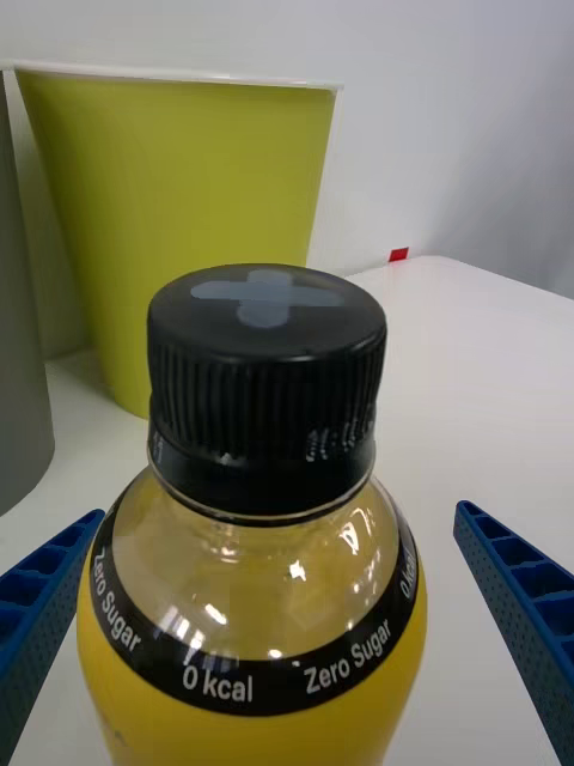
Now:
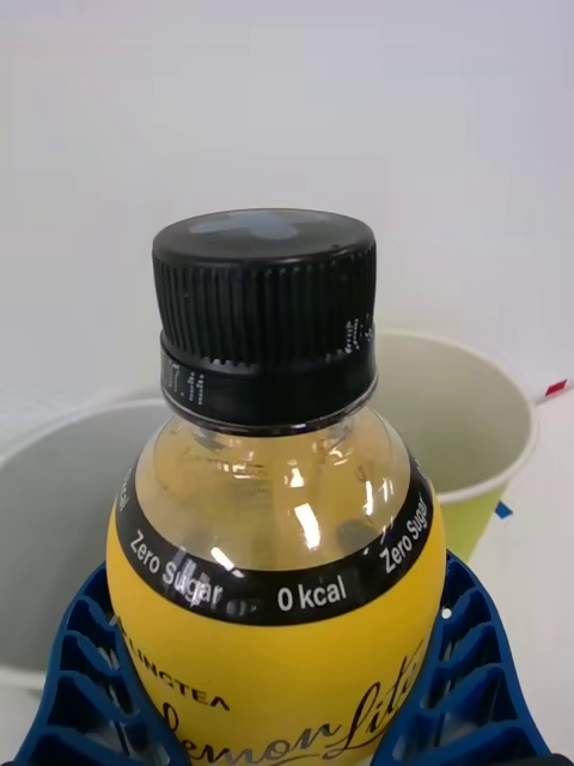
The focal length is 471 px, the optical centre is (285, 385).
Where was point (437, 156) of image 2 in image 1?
out of view
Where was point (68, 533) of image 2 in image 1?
out of view
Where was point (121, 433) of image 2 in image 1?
out of view
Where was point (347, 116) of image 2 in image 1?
out of view
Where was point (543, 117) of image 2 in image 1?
out of view
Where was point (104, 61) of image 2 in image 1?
out of view
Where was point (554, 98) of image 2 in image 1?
out of view
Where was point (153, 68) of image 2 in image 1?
out of view
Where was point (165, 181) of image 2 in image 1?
out of view
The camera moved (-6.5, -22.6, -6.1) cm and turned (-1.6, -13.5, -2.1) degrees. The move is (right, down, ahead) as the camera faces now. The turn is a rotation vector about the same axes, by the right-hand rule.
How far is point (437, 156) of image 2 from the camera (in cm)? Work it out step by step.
Same point in image 1: out of view, so can't triangulate
Depth by eye ≈ 41.8 cm
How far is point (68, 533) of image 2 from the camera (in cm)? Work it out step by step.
Same point in image 1: out of view, so can't triangulate
Depth by eye ≈ 35.9 cm
